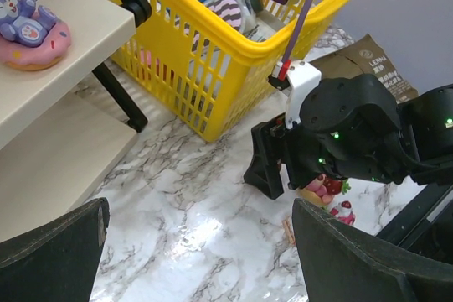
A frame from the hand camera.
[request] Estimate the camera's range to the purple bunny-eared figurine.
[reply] 23.9 cm
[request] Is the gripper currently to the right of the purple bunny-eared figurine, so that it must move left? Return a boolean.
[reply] true
